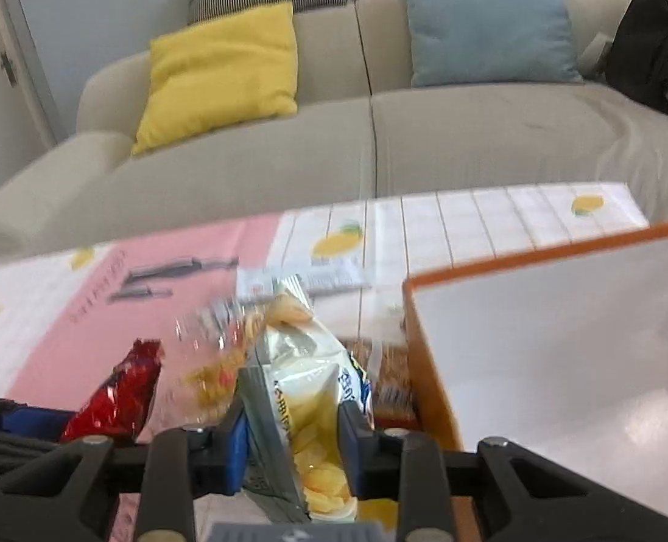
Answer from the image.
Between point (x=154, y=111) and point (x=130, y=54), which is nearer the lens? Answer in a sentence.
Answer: It looks like point (x=154, y=111) is nearer.
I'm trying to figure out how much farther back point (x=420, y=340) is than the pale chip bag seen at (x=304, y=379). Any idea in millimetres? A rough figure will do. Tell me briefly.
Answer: 108 mm, approximately.
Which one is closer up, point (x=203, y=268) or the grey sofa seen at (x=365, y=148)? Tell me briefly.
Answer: Point (x=203, y=268), by the look of it.
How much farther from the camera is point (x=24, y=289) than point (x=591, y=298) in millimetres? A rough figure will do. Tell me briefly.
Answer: By about 333 mm.
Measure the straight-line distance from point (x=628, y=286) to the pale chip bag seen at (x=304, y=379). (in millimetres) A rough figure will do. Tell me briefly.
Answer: Estimated: 286 mm.
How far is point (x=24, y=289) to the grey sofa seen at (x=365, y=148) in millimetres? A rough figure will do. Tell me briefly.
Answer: Roughly 648 mm in a straight line.
